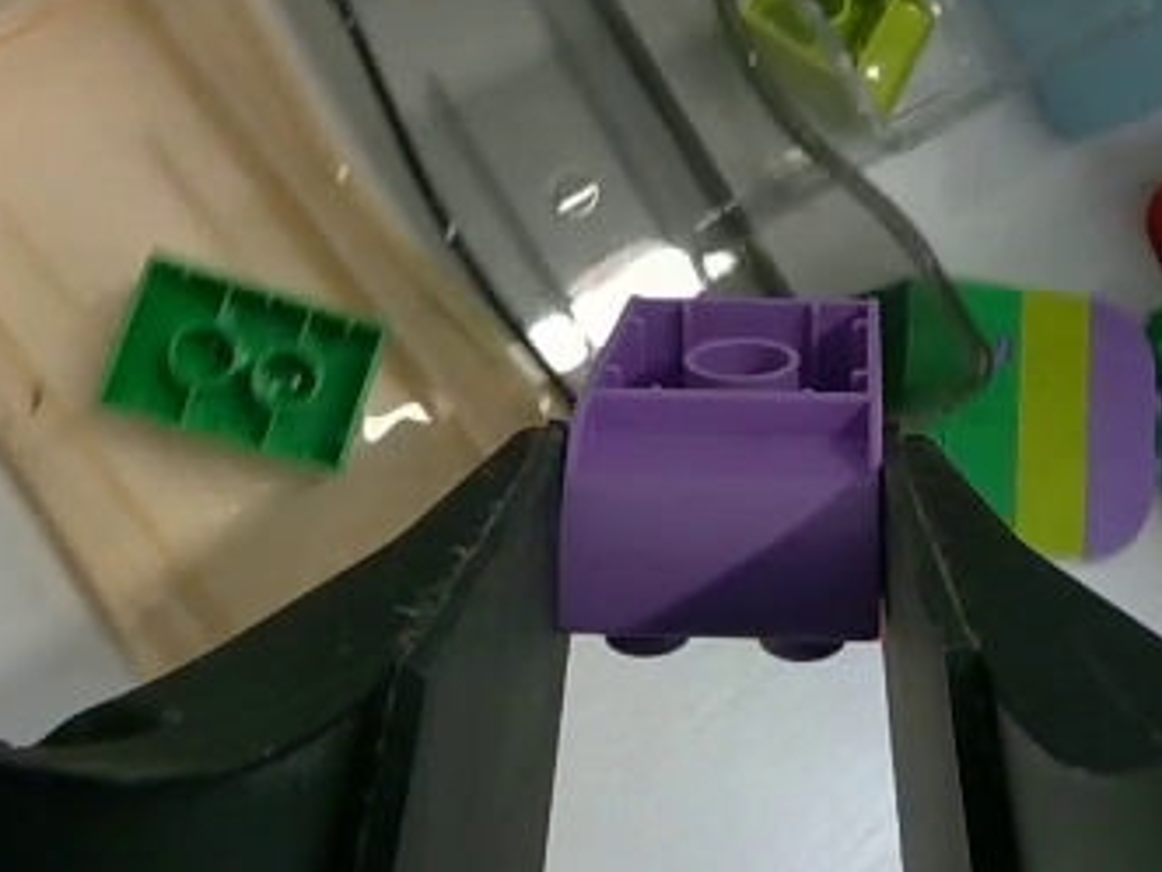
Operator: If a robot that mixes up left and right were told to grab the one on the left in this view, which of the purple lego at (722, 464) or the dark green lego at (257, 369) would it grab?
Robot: The purple lego
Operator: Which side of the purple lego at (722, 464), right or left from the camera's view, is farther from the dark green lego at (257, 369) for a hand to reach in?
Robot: Right
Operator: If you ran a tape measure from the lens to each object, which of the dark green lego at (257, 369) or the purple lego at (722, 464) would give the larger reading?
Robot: The dark green lego
